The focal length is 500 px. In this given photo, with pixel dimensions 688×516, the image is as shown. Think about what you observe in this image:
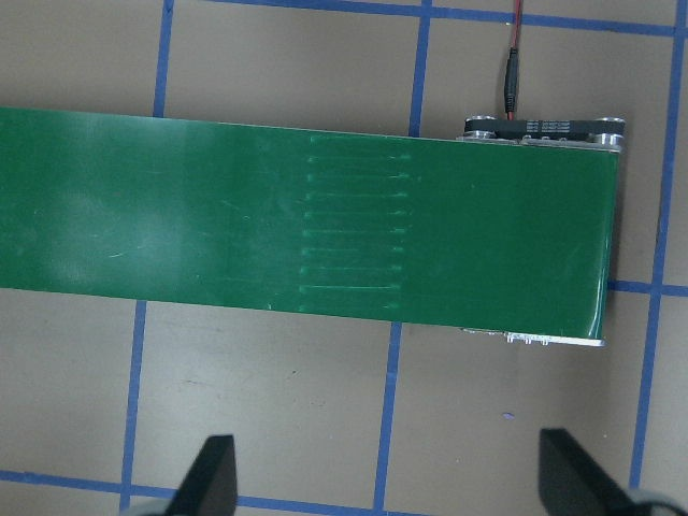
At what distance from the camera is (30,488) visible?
0.476 m

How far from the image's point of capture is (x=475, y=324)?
393mm

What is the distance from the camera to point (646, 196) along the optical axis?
0.454 metres

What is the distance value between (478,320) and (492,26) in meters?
0.271

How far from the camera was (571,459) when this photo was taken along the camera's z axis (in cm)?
12.4

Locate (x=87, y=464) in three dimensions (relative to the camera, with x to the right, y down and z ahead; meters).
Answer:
(-0.249, 0.198, 0.474)

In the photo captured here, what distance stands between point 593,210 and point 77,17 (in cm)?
49.1

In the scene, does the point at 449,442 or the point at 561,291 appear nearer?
the point at 561,291

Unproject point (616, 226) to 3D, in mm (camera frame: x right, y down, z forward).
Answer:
(246, -29, 455)

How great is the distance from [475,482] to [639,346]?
196mm

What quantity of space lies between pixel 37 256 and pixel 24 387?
0.156m

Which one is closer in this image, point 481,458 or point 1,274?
point 1,274

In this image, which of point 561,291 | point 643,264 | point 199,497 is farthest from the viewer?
point 643,264

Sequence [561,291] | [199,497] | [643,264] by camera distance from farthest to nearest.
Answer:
[643,264], [561,291], [199,497]

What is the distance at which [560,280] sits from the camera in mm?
392

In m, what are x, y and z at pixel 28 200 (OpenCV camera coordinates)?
(-0.259, -0.046, 0.402)

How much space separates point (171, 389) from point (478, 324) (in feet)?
0.952

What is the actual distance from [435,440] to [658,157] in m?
0.331

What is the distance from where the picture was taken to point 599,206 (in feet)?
1.281

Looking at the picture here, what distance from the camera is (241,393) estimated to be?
46.8 cm

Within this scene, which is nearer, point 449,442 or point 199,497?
point 199,497

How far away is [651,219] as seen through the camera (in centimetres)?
45.4

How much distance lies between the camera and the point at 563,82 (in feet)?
1.490
